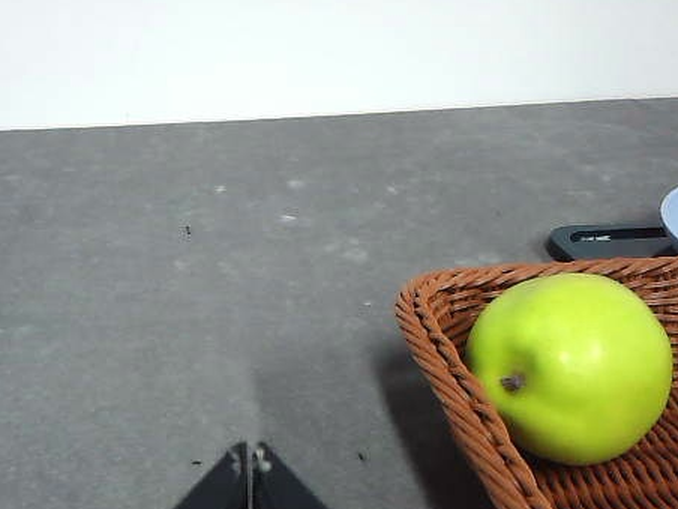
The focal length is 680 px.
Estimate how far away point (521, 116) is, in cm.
73.3
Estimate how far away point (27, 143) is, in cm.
68.5
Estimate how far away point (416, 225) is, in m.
0.508
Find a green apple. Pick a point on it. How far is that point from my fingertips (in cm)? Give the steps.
Where the fingertips would meet: pixel (249, 466), depth ~ 13.3 cm
Green apple: pixel (572, 368), depth ~ 23.6 cm
Forward = object depth - fingertip depth = 23.6 - 13.3 = 10.3 cm
Right of the fingertips ~ 11.1 cm
Down from the fingertips ~ -1.3 cm
Total distance = sqrt(forward**2 + right**2 + down**2) = sqrt(10.3**2 + 11.1**2 + (-1.3)**2) = 15.2 cm
